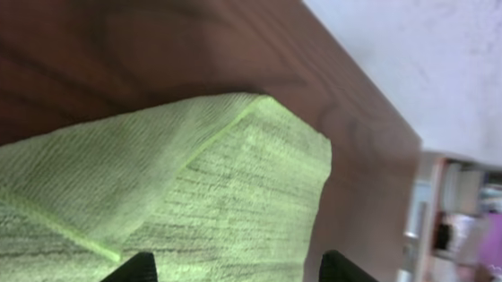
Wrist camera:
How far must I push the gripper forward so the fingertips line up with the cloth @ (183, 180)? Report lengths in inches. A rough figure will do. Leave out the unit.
4
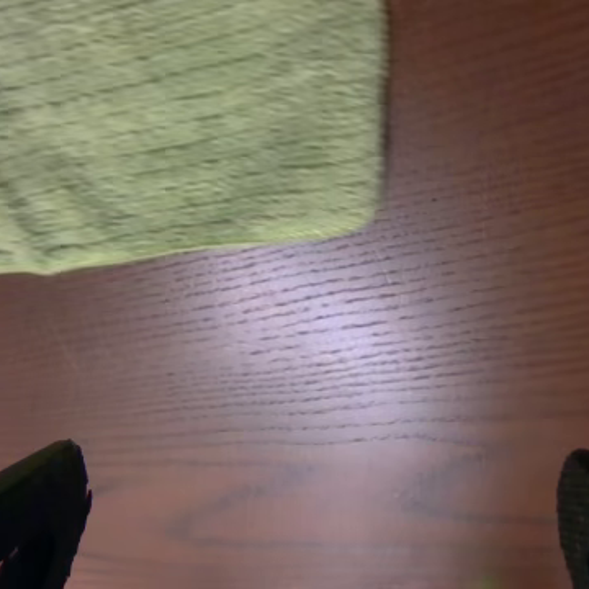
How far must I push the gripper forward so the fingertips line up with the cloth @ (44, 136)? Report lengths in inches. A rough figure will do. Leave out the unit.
5
